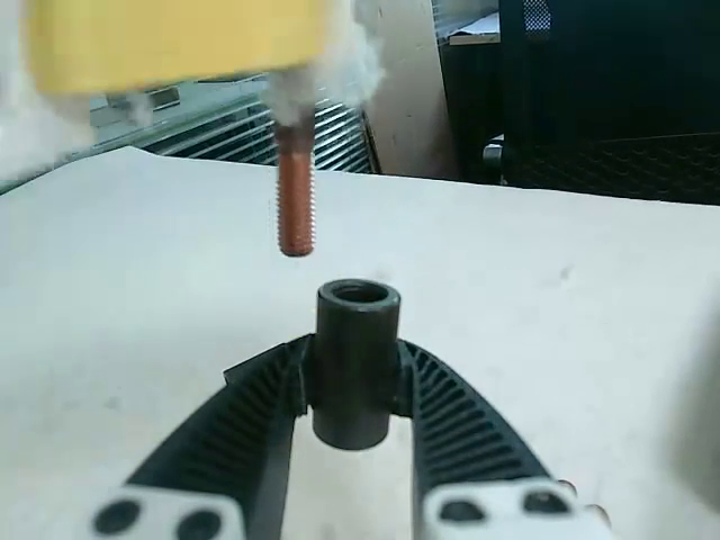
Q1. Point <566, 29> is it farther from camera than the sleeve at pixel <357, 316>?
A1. Yes.

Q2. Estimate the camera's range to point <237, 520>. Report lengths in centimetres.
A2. The depth is 7.1 cm.

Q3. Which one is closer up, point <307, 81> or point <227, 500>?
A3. Point <227, 500>, it seems.

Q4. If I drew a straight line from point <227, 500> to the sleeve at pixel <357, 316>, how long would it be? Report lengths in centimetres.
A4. Close to 4.7 cm.

